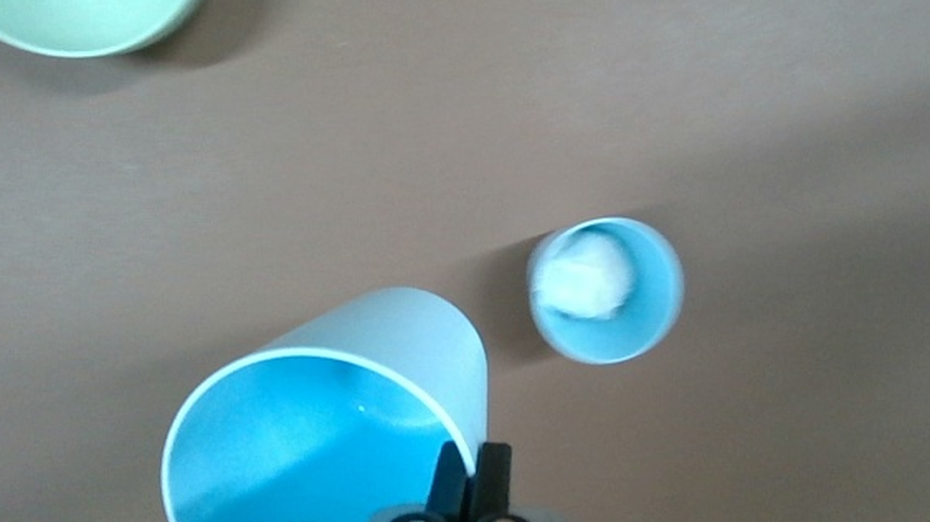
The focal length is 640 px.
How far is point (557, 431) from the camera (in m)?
0.428
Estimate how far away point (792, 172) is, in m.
0.423
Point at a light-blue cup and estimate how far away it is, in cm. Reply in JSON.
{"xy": [593, 341], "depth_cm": 36.2}
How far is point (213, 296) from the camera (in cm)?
39.0
